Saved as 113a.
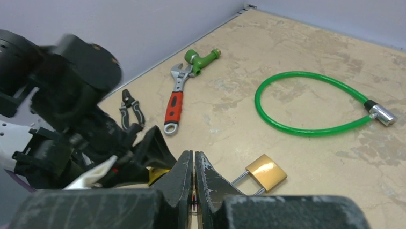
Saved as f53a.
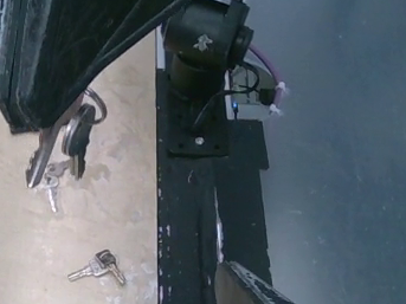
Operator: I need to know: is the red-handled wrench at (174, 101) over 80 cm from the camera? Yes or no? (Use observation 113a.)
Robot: no
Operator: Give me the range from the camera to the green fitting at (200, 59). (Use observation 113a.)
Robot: It's roughly 64.9 cm from the lens.
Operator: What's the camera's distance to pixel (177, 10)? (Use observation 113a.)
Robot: Roughly 74.6 cm.
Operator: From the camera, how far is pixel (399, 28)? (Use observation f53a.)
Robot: It's roughly 75.2 cm from the lens.
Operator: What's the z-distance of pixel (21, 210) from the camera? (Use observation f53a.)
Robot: The depth is 50.8 cm.
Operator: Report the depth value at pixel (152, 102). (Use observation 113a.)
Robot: Pixel (152, 102) sits about 61.1 cm away.
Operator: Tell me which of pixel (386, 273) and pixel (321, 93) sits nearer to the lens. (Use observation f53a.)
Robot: Pixel (386, 273), I think.
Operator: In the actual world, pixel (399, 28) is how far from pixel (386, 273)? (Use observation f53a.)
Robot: It's about 36.9 cm.
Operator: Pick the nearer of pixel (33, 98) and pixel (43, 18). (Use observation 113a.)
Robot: Pixel (33, 98) is in front.
